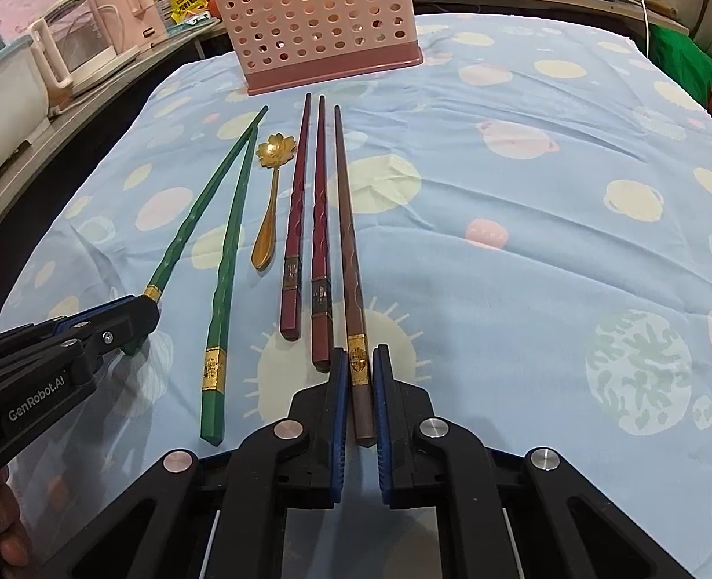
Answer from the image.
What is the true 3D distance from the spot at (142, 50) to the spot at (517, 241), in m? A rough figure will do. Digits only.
0.84
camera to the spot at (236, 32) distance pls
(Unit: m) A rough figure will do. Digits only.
0.27
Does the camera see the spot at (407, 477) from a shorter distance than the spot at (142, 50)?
Yep
